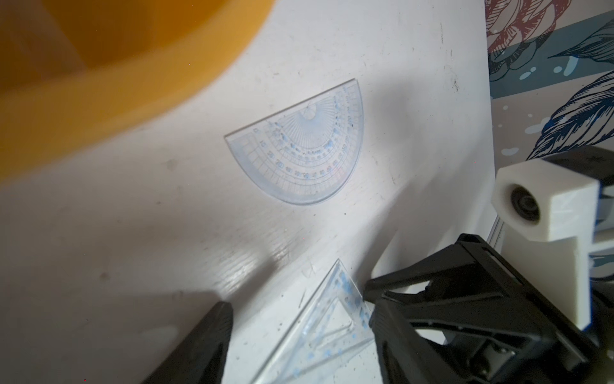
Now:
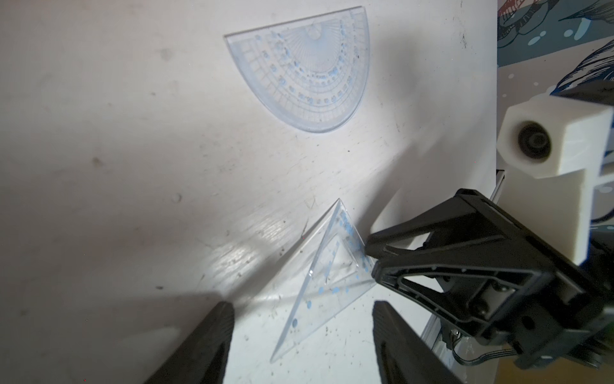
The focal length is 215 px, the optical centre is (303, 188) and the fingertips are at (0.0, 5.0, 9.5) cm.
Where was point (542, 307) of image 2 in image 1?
[544, 373]
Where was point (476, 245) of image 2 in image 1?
[474, 302]
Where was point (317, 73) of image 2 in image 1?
[313, 149]
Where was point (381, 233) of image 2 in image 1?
[379, 280]
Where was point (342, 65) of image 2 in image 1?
[336, 136]
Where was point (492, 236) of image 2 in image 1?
[490, 292]
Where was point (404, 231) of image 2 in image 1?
[402, 279]
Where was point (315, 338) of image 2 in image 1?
out of view
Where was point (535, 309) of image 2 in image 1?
[537, 374]
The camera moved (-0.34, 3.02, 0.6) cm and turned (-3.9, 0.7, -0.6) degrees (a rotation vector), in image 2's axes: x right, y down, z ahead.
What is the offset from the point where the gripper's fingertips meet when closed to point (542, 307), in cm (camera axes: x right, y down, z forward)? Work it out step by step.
Match in image 1: (544, 373)
Lens distortion: small, but non-square pixels can throw off triangulation
Depth by eye ≈ 11.7 cm
Right of the camera ≈ 13.1 cm
Down from the camera ≈ 6.1 cm
Offset = (right, down, depth) - fingertips = (13.1, 6.1, 11.7) - (0.0, 5.0, 9.5) = (13.1, 1.1, 2.2) cm
Is that point where the fingertips would close? no
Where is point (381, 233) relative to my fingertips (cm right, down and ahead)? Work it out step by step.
Match in image 1: (379, 280)
Lens distortion: small, but non-square pixels can throw off triangulation
Depth by eye ≈ 16.0 cm
Right of the camera = (x - centre x) * depth / focal length = (381 - 303) * 16.0 / 215 = 5.8 cm
Down from the camera = (y - centre y) * depth / focal length = (233 - 188) * 16.0 / 215 = 3.3 cm
Offset = (right, down, depth) - fingertips = (5.8, 3.3, 16.0) - (0.0, 5.0, 9.5) = (5.8, -1.7, 6.5) cm
Is that point where the fingertips would close? no
